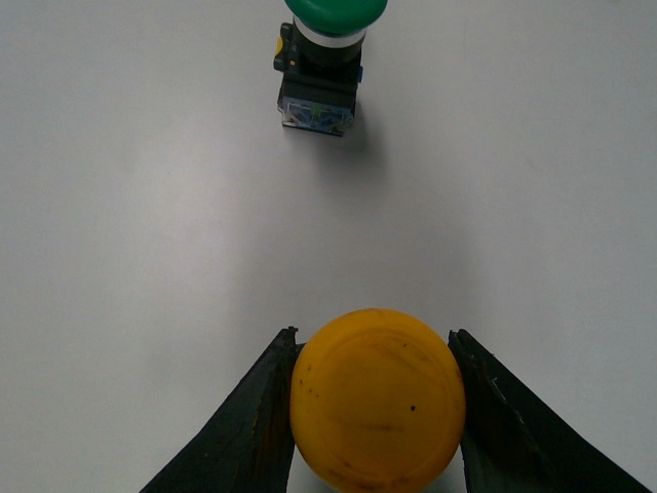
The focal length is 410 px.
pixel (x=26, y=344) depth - 0.17 m
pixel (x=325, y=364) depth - 0.08 m
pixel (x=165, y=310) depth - 0.18 m
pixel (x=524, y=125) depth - 0.23 m
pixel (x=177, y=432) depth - 0.17 m
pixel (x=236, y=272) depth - 0.19 m
